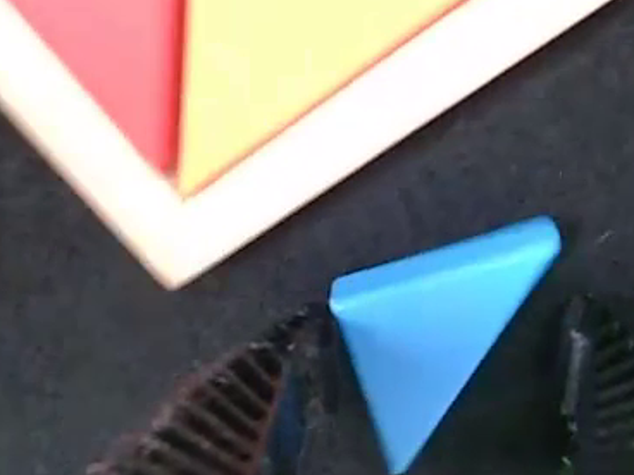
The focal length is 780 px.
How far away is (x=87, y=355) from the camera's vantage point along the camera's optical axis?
13.0 centimetres

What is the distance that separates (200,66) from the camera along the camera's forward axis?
4.04 inches

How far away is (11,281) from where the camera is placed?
12.5 centimetres

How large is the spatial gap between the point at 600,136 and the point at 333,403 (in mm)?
60

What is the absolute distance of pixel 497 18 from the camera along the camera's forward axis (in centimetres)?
9.9

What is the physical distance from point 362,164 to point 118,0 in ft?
0.124

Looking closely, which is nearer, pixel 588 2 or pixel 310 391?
pixel 588 2

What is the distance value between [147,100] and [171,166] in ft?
0.034

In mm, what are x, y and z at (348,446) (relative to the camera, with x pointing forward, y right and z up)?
(137, 6, -36)

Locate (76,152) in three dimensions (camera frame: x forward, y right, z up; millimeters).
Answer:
(114, -34, 12)

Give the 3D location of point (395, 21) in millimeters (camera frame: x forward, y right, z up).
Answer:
(98, 10, 27)

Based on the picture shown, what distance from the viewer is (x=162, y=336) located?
0.128 meters

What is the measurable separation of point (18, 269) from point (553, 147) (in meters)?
0.082

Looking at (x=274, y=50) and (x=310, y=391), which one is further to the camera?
(x=310, y=391)

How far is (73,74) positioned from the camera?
0.106 metres

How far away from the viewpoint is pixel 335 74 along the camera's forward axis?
10.2 cm

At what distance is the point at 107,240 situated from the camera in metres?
0.121

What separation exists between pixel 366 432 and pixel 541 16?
75 millimetres

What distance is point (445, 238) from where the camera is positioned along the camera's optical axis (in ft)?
0.381

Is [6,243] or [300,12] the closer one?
[300,12]
